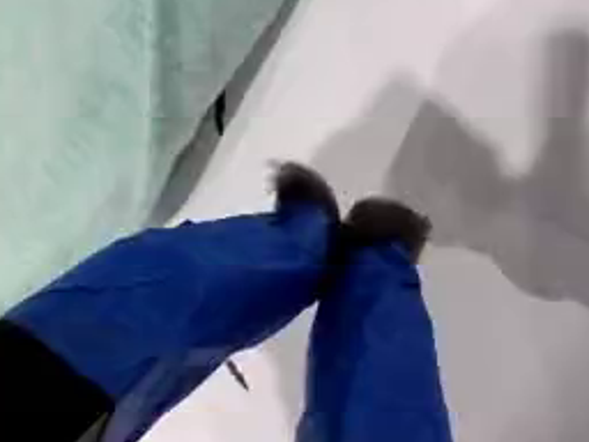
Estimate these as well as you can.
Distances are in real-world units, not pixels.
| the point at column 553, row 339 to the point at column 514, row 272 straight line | 1.2 centimetres. |
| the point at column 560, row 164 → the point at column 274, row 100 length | 5.5 centimetres. |
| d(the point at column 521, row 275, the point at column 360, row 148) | 3.6 centimetres. |
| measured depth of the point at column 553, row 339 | 17.6 centimetres. |
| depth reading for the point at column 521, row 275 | 17.7 centimetres. |
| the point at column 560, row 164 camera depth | 17.1 centimetres. |
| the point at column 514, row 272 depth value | 17.8 centimetres. |
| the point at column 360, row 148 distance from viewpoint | 19.2 centimetres. |
